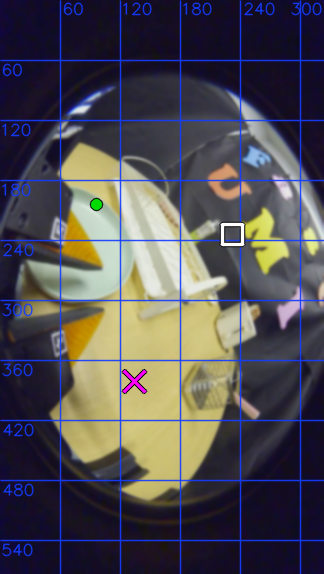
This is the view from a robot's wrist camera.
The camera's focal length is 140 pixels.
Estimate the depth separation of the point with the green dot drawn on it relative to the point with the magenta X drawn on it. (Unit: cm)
4.9
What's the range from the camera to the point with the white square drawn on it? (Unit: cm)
69.4
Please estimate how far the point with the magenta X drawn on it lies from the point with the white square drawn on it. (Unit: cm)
87.8
